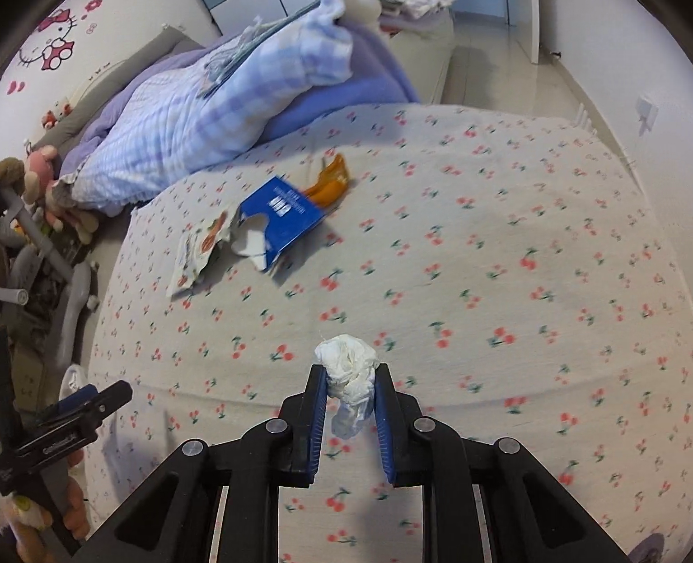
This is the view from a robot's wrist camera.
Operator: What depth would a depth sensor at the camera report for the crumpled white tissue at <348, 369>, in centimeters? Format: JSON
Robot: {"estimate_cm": 11.3}
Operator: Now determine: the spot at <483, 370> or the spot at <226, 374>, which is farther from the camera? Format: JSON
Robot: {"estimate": "spot at <226, 374>"}
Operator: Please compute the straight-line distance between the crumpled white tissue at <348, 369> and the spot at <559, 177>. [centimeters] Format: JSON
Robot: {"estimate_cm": 26.6}
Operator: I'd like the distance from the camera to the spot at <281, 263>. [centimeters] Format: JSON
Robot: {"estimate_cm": 22.7}
